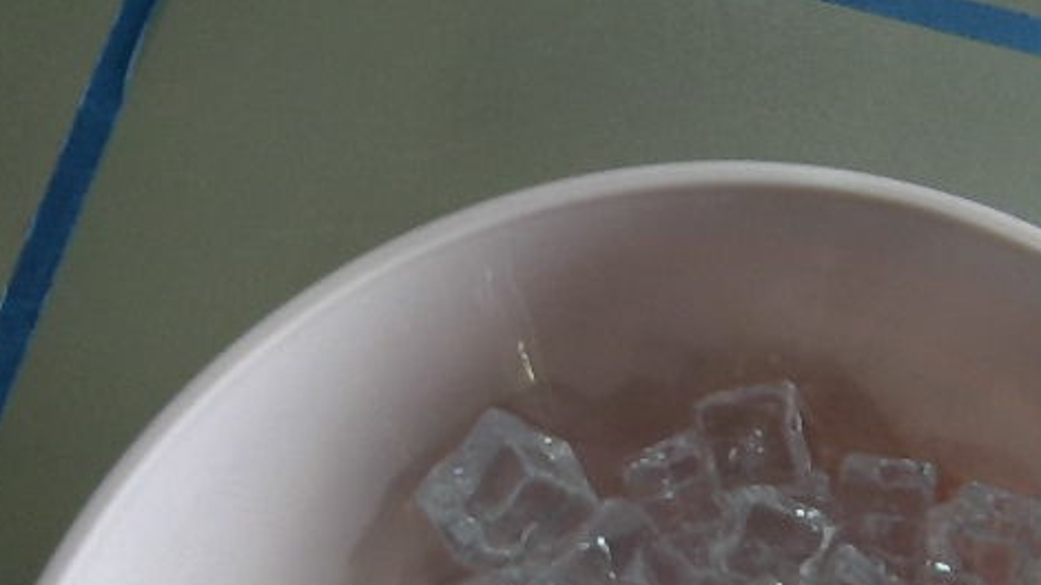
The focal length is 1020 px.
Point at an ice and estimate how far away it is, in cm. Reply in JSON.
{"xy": [510, 493], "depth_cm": 19.5}
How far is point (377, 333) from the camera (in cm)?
15.4
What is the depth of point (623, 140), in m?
0.249
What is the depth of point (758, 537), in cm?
19.5
